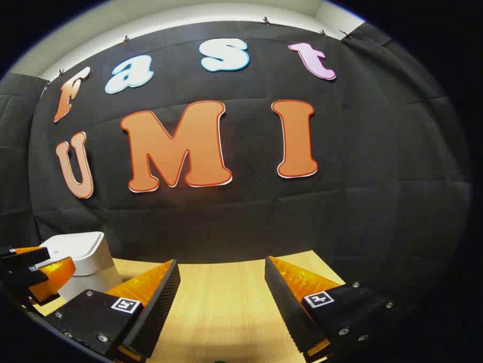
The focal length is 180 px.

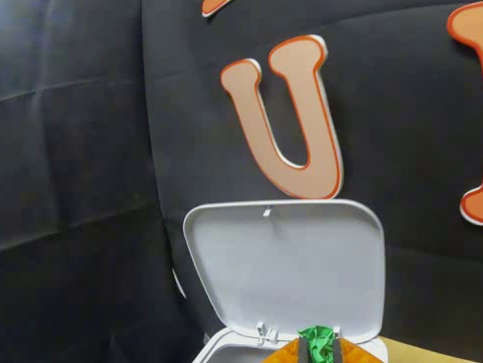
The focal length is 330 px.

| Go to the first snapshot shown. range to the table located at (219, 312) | 35.4 cm |
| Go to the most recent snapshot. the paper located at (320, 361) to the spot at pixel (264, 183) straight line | 53.9 cm |
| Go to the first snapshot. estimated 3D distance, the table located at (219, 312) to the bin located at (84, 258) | 39.9 cm |
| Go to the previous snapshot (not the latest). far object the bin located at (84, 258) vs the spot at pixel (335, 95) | The spot at pixel (335, 95) |
